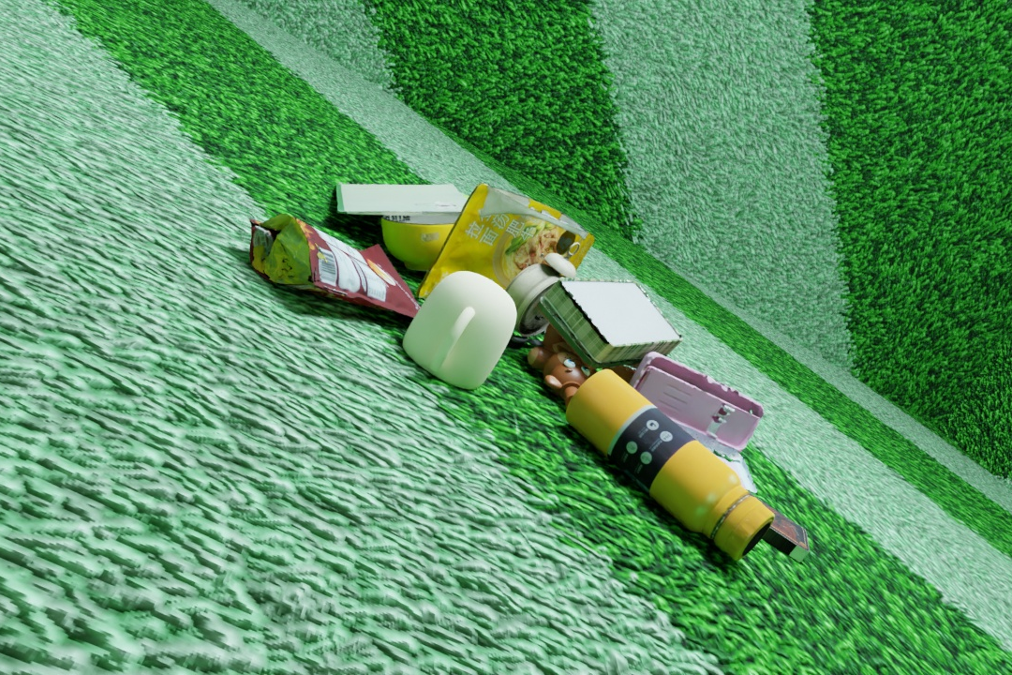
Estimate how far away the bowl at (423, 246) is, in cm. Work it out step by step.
Edges: (381, 219), (456, 219)
Real size across the view ≈ 9.9 cm
Size in the image = 456 − 381 = 75 px
Focal length ≈ 860 px
Distance = focal length × real size / size in the image = 860 × 9.9 / 75 = 113.5 cm
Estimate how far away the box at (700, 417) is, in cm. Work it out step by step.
Edges: (631, 379), (756, 491)
Real size across the view ≈ 21.4 cm
Size in the image = √((756 − 631)² + (491 − 379)²) = 168 px
Distance = focal length × real size / size in the image = 860 × 21.4 / 168 = 109.5 cm
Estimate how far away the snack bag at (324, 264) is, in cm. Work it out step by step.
Edges: (249, 258), (417, 301)
Real size across the view ≈ 18.1 cm
Size in the image = √((417 − 249)² + (301 − 258)²) = 173 px
Distance = focal length × real size / size in the image = 860 × 18.1 / 173 = 90.0 cm
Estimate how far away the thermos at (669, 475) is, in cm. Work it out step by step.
Edges: (580, 386), (757, 541)
Real size across the view ≈ 24.5 cm
Size in the image = √((757 − 580)² + (541 − 386)²) = 235 px
Distance = focal length × real size / size in the image = 860 × 24.5 / 235 = 89.7 cm
